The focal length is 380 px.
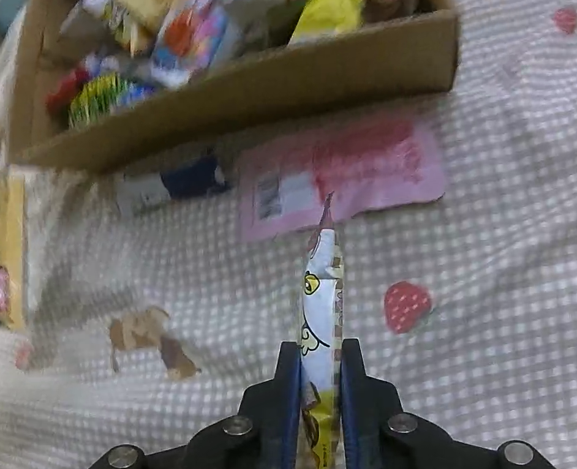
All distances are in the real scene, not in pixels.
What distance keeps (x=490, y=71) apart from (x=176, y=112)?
17.1 centimetres

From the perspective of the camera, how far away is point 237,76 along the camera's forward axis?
162 mm

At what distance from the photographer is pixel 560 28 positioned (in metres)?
0.16

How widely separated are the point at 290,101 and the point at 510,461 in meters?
0.18

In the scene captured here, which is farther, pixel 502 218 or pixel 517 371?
pixel 502 218

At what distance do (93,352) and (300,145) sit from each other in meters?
0.18

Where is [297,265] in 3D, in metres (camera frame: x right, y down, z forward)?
(0.004, 0.015, 0.178)

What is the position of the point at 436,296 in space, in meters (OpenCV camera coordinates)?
(0.062, 0.026, 0.149)

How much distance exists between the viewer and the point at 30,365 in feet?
0.78

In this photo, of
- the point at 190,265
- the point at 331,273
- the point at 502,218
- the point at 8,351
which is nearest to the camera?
the point at 331,273

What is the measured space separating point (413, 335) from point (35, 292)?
0.28m

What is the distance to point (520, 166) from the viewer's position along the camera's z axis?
148 millimetres

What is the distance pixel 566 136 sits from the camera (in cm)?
14.0

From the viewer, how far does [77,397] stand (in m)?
0.21

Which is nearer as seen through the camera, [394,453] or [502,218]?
[394,453]

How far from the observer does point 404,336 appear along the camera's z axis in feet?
0.49

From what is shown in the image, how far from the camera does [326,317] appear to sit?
11.7 cm

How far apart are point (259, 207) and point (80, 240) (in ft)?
0.48

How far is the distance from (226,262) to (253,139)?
0.07 meters

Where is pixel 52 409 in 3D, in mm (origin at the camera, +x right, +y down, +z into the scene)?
(-176, 123, 215)

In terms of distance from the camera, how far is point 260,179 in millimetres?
204

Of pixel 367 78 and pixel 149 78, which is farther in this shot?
pixel 149 78

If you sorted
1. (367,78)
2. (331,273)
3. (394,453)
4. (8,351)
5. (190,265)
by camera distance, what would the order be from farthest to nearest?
1. (8,351)
2. (190,265)
3. (367,78)
4. (331,273)
5. (394,453)
